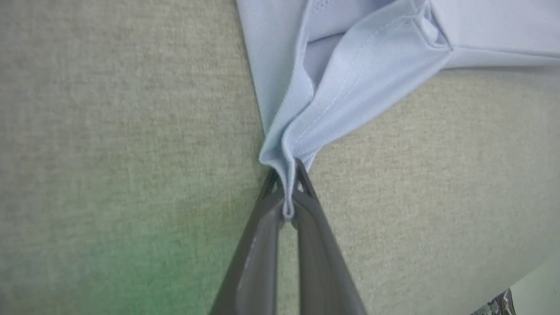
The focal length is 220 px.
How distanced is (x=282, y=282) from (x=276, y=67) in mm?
100

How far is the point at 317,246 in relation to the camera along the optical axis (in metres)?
0.063

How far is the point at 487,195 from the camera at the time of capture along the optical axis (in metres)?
0.147

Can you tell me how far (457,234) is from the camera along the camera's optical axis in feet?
0.451

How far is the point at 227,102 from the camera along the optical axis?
0.091 meters

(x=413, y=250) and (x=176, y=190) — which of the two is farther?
(x=413, y=250)

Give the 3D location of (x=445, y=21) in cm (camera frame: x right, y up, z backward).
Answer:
(10.1, 7.7, -12.4)

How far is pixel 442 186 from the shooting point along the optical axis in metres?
0.131

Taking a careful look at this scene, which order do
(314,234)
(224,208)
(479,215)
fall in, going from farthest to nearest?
(479,215) > (224,208) > (314,234)

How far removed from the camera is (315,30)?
4.10 inches

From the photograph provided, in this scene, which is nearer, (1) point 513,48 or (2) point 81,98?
(2) point 81,98

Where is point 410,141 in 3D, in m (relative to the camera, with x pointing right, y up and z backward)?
(0.077, 0.004, -0.123)

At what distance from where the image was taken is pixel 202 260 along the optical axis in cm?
8.7

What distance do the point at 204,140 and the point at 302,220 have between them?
51mm

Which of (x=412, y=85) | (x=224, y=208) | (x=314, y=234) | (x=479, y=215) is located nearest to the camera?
(x=314, y=234)

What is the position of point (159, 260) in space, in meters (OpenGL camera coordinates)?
(-0.047, -0.044, -0.082)

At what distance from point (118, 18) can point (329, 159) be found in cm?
10.7

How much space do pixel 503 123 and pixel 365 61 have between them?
5.35 inches

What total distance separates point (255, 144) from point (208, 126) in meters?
0.021

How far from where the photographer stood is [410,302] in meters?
0.126

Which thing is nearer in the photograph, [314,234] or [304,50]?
[314,234]

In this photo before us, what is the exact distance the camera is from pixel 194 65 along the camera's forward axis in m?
0.088

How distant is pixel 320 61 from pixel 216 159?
0.069m
